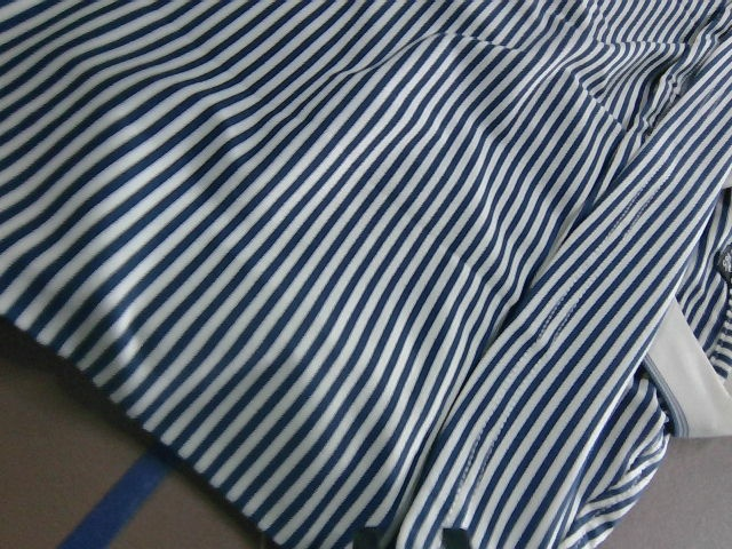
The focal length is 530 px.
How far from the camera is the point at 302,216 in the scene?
18.4 cm

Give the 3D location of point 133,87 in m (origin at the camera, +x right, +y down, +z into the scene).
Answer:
(-0.076, -0.060, 0.171)

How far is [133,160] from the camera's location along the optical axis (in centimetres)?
16.3

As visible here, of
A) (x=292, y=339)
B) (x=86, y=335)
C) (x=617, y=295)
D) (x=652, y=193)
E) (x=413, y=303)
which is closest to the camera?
(x=86, y=335)

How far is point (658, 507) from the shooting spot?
219 mm

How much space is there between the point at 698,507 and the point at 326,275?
192 millimetres

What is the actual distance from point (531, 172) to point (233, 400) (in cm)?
16.2

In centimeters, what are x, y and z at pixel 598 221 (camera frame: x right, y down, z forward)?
(10.5, -2.3, 24.0)

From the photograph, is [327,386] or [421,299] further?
[421,299]

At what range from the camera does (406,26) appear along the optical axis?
23.0 cm

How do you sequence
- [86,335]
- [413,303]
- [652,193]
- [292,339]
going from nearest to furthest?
[86,335], [292,339], [413,303], [652,193]

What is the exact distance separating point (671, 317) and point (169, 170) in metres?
0.220

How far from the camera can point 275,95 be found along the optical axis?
19.7 cm

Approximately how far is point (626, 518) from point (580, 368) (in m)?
0.063

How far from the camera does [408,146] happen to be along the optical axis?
21.2 cm

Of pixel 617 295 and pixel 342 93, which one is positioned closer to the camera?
pixel 342 93

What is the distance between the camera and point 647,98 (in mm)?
288

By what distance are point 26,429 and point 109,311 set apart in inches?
1.49

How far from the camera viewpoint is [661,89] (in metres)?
0.288

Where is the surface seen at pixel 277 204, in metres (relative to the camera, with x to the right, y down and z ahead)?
(-0.031, -0.023, 0.180)

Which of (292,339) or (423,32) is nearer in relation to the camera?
(292,339)

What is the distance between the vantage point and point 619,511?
208 mm

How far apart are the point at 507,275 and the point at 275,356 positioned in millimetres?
102
